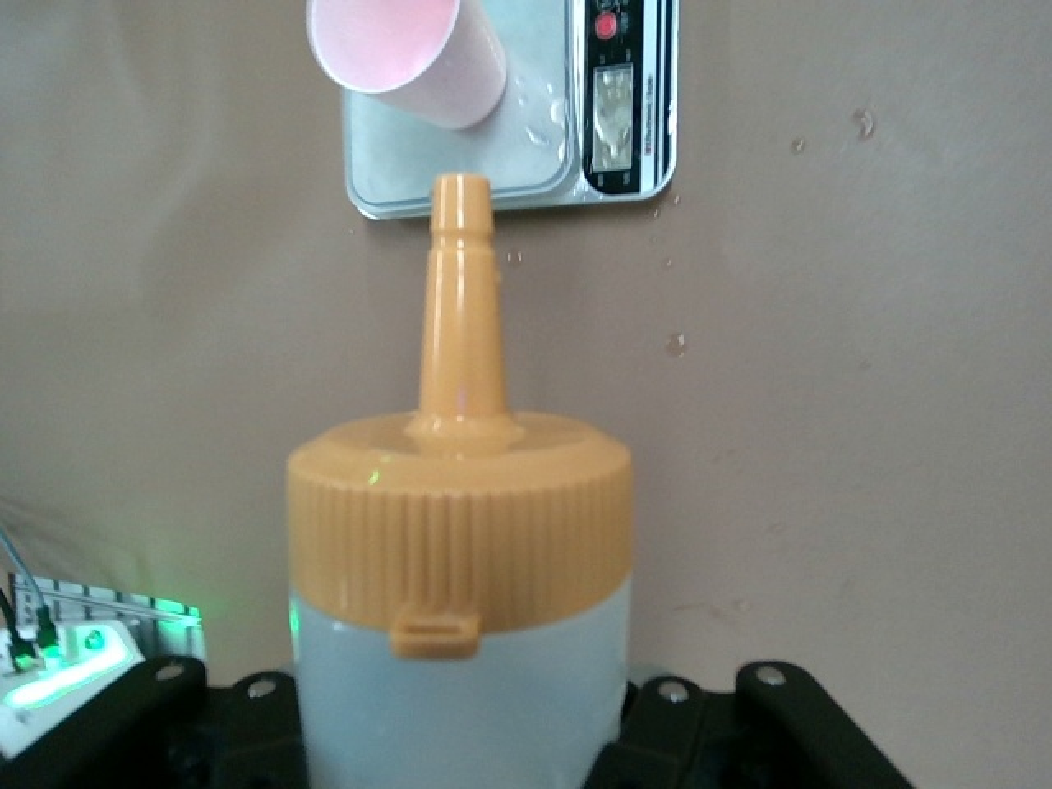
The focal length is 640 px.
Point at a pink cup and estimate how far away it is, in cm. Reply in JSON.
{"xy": [424, 56], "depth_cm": 28.1}
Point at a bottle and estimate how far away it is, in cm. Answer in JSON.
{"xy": [462, 525], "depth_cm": 7.4}
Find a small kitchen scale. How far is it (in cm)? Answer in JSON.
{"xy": [579, 132], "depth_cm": 35.2}
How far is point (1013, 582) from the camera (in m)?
0.317
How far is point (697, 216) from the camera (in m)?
0.359
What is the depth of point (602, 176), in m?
0.355
